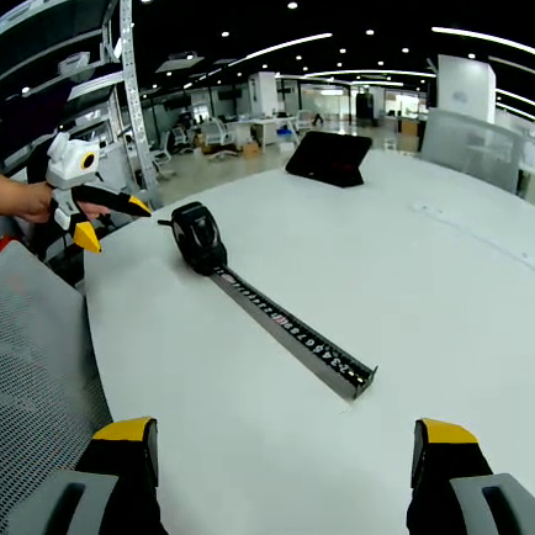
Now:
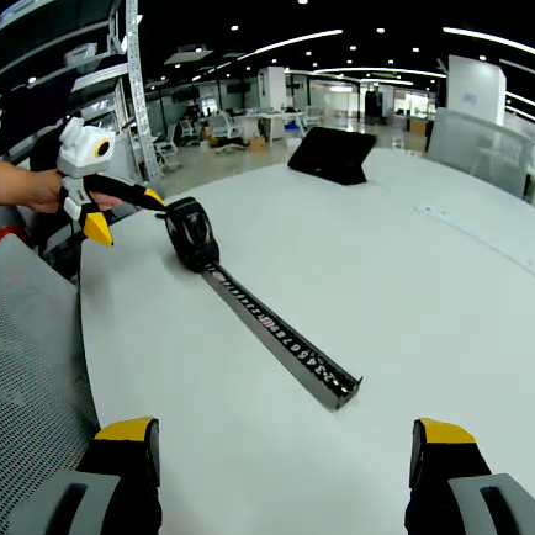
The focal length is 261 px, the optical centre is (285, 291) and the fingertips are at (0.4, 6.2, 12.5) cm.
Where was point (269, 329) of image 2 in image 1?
[283, 326]
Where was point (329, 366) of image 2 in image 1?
[344, 358]
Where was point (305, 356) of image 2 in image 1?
[320, 350]
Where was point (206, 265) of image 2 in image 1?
[215, 268]
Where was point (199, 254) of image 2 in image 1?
[207, 257]
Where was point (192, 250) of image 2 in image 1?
[201, 254]
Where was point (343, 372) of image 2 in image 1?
[358, 363]
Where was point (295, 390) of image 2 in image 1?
[308, 383]
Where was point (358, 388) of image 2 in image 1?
[373, 378]
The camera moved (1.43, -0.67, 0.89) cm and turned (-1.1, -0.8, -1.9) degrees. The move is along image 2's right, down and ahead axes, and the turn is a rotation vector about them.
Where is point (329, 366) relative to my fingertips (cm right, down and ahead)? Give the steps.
In image 1: (344, 358)
Lens distortion: small
With the camera's turn undone = (344, 358) rotated by (1.1, 0.8, 1.9) degrees = (345, 355)
Parallax in x = 345 - 329 = 16 px
Pixels from centre = 345 - 285 = 60 px
Depth = (focal length * move right - pixels from centre * move ahead) / parallax = (261 * 1.43 - 60 * 0.89) / 16 = (373.23 - 53.4) / 16 = 319.83 / 16 = 20.0 cm
Right of the camera ≈ 3.5 cm
Down from the camera ≈ 6.0 cm
From the fingertips = (right, down, depth) - fingertips = (3.5, 6.0, 20.0) - (0.4, 6.2, 12.5) = (3.1, -0.2, 7.5) cm
Would the fingertips close on that exact spot? no
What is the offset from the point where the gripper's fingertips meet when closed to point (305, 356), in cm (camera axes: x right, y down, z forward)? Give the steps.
In image 1: (320, 350)
Lens distortion: small
With the camera's turn undone = (320, 350) rotated by (1.1, 0.8, 1.9) degrees = (322, 346)
Parallax in x = 322 - 305 = 17 px
Pixels from centre = 322 - 285 = 37 px
Depth = (focal length * move right - pixels from centre * move ahead) / parallax = (261 * 1.43 - 37 * 0.89) / 17 = (373.23 - 32.93) / 17 = 340.3 / 17 = 20.0 cm
Right of the camera = (x - centre x) * depth / focal length = (305 - 285) * 20.0 / 261 = 1.5 cm
Down from the camera = (y - centre y) * depth / focal length = (356 - 291) * 20.0 / 261 = 5.0 cm
From the fingertips = (right, down, depth) - fingertips = (1.5, 5.0, 20.0) - (0.4, 6.2, 12.5) = (1.1, -1.2, 7.5) cm
Would the fingertips close on that exact spot? no
